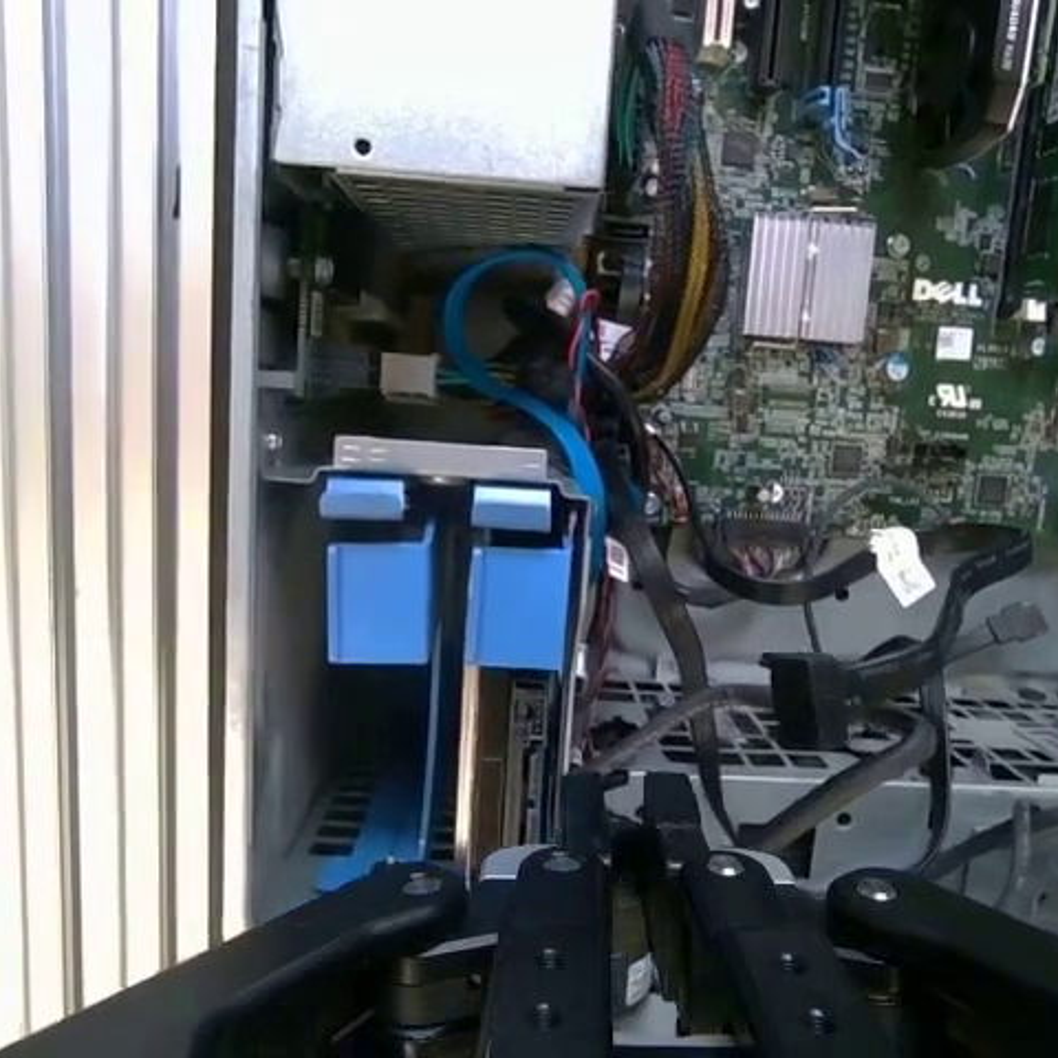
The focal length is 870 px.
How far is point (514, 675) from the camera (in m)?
0.194
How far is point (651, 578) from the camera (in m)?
0.215
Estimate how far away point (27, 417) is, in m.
0.326
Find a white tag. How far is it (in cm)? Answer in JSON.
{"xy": [907, 574], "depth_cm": 22.1}
